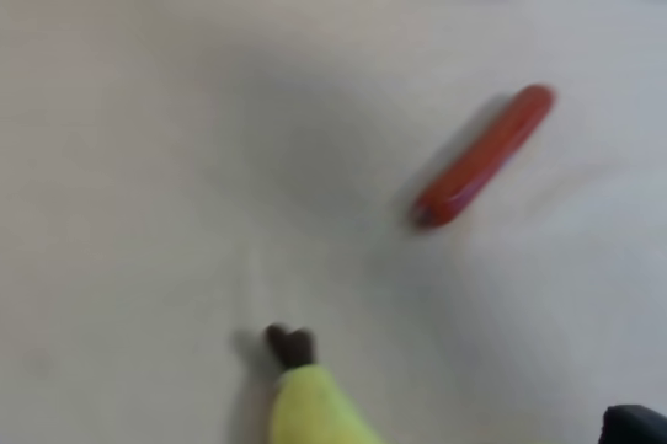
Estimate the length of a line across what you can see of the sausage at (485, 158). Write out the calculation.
Actual size ~ 2.5 cm
Opposite edges: (471, 145), (498, 171)
Apparent size = sqrt((498 - 471)**2 + (171 - 145)**2) = 37 px
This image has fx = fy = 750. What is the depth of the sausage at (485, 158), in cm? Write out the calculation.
Depth = focal length * actual size / apparent size = 750 * 2.5 / 37 = 50.7 cm
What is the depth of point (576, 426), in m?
0.46
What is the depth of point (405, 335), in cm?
44.3
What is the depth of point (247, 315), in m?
0.41
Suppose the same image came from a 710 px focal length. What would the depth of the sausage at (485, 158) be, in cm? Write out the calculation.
Depth = focal length * actual size / apparent size = 710 * 2.5 / 37 = 48.0 cm
